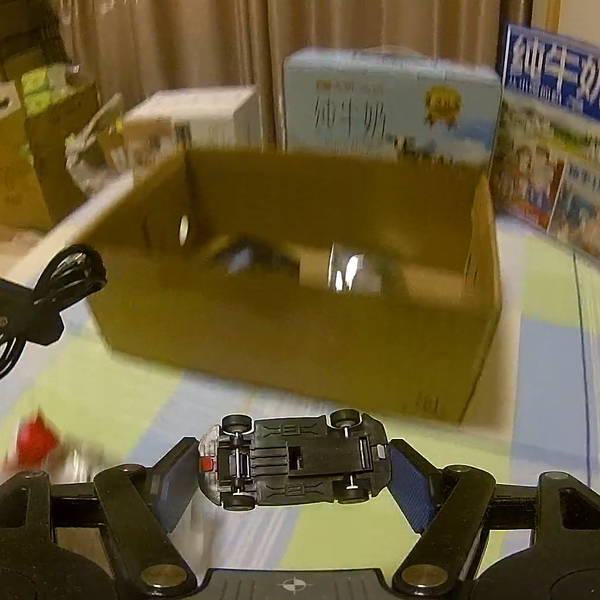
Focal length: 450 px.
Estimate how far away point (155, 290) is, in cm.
32.2
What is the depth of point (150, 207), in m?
0.422
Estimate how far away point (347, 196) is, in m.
0.446
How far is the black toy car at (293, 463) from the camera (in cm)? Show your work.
True size ~ 2.7 cm
Opposite edges: (291, 418), (296, 504)
Size in the image = sqrt((296 - 291)**2 + (504 - 418)**2) = 86 px
Distance = focal length * true size / size in the image = 450 * 2.7 / 86 = 14.1 cm
